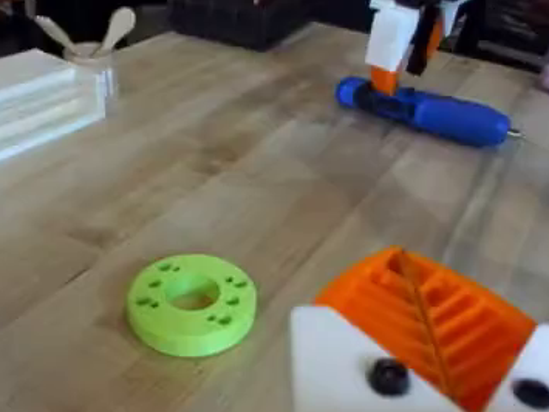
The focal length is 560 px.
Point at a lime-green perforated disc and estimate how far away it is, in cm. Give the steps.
Position in the image: (192, 293)
Endpoints: (127, 305), (255, 305)
Apparent size = 255 - 127 = 128 px
Real size: about 8.8 cm
Distance = focal length * real size / apparent size = 560 * 8.8 / 128 = 38.5 cm
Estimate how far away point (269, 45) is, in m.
0.89
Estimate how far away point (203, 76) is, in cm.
78.2
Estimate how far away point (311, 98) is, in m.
0.75
